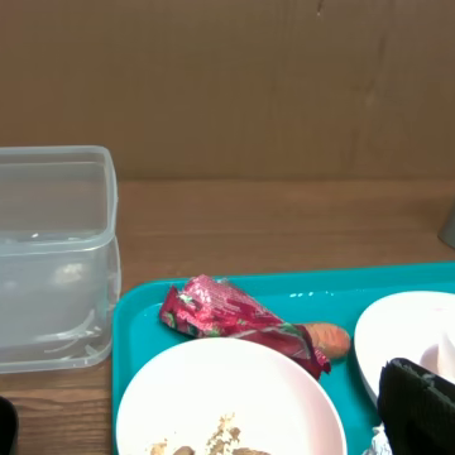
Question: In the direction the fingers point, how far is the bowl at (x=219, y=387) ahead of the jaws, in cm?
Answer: 12.4 centimetres.

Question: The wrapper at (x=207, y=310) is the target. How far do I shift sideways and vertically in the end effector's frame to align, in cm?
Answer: 1.8 centimetres right and 12.9 centimetres down.

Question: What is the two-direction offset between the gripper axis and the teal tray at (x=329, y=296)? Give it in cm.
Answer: 13.5 centimetres right and 15.5 centimetres down.

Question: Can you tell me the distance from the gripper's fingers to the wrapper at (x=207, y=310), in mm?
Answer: 233 millimetres.

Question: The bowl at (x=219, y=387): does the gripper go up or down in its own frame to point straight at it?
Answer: Down.

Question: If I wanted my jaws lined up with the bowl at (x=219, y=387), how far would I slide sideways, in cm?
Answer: 2.2 centimetres right.

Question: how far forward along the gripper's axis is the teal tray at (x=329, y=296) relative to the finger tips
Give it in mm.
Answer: 249 millimetres.

